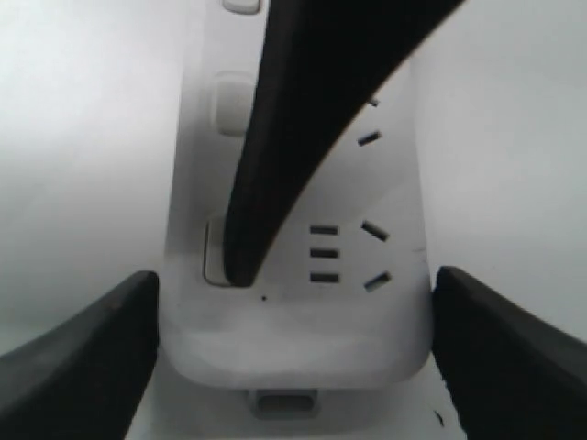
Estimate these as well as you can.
After rotating the image 360 degrees, is the strip at pixel <303, 320> on the left or right of the switches at pixel <213, 257>? Answer: right
Drawing a vertical divider line midway between the switches at pixel <213, 257> and the strip at pixel <303, 320>, which side of it is the switches at pixel <213, 257> on, right or left? Answer: left
